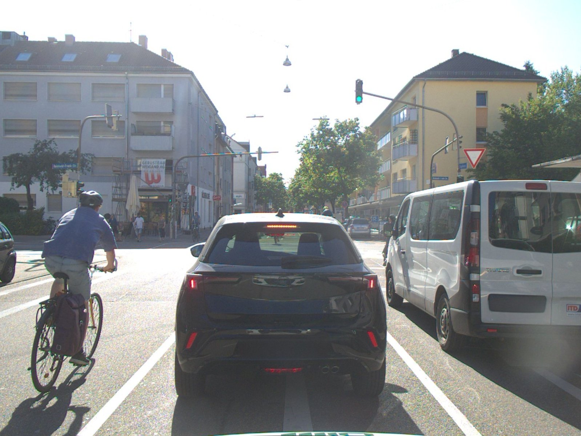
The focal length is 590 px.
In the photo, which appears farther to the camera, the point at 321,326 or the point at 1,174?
the point at 1,174

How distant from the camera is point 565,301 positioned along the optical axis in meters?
6.22

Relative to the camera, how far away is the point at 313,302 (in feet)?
14.9

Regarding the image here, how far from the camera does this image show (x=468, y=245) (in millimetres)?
6341

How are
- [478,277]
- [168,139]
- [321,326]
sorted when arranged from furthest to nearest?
[168,139], [478,277], [321,326]

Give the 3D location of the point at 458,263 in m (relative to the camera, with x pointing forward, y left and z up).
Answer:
(6.61, -1.90, -0.50)

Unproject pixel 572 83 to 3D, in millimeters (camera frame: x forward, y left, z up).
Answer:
(48505, -23464, 10673)

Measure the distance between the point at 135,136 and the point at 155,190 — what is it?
169 inches

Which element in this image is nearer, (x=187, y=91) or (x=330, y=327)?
(x=330, y=327)

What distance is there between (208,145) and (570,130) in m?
33.2

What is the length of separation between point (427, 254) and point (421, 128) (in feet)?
134

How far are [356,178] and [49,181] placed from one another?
29.0 metres

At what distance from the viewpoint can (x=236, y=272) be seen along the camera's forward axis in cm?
461

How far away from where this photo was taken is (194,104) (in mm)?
49928

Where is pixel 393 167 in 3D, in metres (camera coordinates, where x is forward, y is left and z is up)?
(58.22, -10.29, 4.82)

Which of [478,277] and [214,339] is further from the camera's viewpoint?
[478,277]

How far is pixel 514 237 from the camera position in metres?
6.25

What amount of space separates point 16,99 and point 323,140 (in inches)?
1041

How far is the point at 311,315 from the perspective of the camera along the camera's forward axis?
4.63 metres

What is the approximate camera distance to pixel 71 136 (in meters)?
47.0

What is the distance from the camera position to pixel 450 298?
7.03m

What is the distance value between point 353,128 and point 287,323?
53669 mm

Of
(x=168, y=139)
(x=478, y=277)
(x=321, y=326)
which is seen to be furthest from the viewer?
(x=168, y=139)
